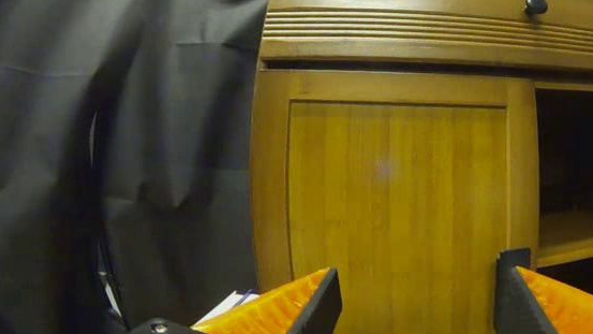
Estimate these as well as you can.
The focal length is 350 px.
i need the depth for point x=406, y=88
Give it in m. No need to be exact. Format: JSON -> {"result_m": 0.28}
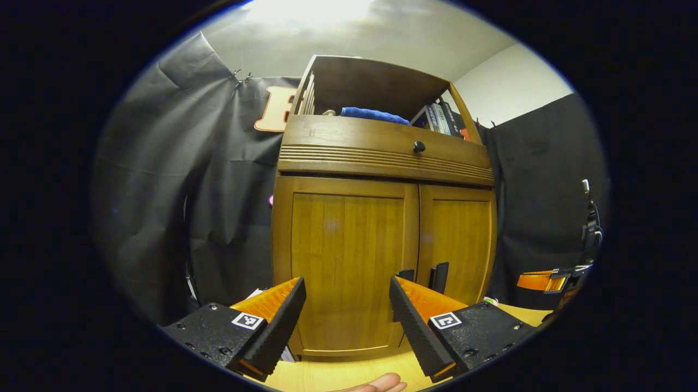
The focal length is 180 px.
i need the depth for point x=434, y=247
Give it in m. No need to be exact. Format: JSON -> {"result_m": 0.31}
